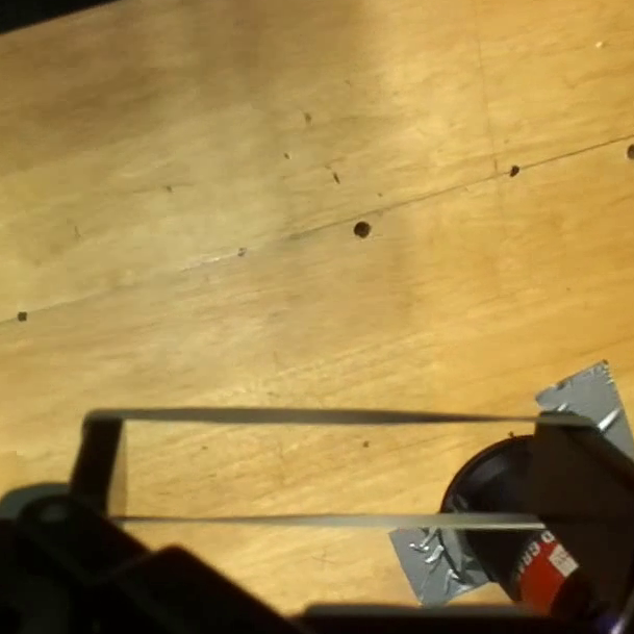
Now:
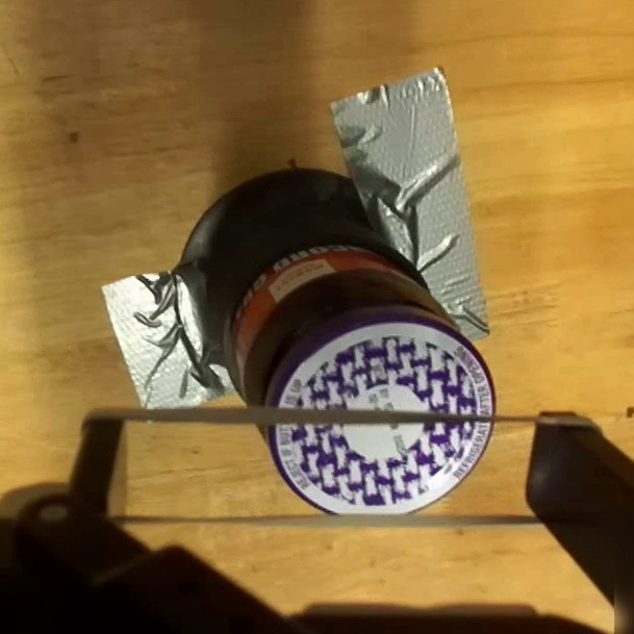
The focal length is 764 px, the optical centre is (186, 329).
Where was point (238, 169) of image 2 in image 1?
[475, 443]
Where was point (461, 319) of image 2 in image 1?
out of view
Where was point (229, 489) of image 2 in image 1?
out of view
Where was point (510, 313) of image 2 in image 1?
out of view
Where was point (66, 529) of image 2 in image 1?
on the gripper
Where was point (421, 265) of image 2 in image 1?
hidden
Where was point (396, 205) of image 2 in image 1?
hidden
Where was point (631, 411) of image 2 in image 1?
out of view
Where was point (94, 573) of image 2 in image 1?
on the gripper
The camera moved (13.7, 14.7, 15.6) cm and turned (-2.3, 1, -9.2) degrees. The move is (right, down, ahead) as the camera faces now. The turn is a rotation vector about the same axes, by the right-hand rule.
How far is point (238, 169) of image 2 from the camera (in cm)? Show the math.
Same point in image 1: (475, 443)
Lens distortion: small
With the camera's turn undone = (475, 443) rotated by (2.3, -1, 9.2) degrees = (439, 454)
Disparity in y = 454 - 169 = 285 px
Pixels from centre = 454 - 329 = 125 px
Depth = (focal length * move down - pixels from centre * move ahead) / disparity = (764 * 14.7 - 125 * 15.6) / 285 = (11230.8 - 1950) / 285 = 9280.8 / 285 = 32.6 cm
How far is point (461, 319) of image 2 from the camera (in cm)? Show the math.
Same point in image 1: out of view, so can't triangulate
Estimated depth ≈ 35.2 cm
